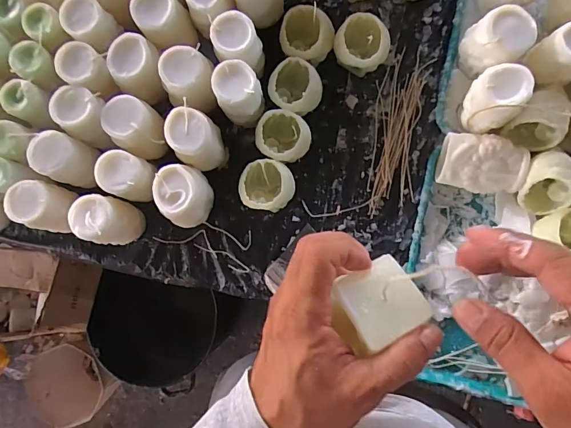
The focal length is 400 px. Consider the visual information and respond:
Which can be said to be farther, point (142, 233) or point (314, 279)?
point (142, 233)

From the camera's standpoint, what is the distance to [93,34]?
54.8cm

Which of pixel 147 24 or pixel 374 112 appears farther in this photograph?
pixel 374 112

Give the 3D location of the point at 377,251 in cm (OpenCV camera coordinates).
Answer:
(13.6, 5.6, 59.4)

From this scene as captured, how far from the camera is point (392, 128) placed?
23.77 inches

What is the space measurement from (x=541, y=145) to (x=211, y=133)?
17.83 inches

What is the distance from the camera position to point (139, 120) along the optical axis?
0.532 metres

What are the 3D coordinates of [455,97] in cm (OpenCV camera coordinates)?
(25.2, -17.2, 59.4)

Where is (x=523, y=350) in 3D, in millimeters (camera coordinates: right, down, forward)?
(123, 71, 207)

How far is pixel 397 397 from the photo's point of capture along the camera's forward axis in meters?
0.432

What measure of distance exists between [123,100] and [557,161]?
0.565 metres

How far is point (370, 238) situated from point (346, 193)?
0.076 meters

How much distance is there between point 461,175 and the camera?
0.542 metres

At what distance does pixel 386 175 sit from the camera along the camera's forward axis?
0.599 m

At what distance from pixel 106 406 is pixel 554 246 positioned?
4.501 ft

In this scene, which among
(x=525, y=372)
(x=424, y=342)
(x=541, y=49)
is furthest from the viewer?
(x=541, y=49)

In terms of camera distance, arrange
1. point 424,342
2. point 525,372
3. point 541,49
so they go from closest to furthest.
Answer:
point 525,372 → point 424,342 → point 541,49

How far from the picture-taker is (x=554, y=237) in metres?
0.499

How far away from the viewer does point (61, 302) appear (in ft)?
2.878

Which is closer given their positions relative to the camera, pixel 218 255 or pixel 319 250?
pixel 319 250

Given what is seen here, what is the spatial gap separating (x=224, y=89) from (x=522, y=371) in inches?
17.74

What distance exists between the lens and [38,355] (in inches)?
43.01

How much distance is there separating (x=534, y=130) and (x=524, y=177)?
8.0 cm
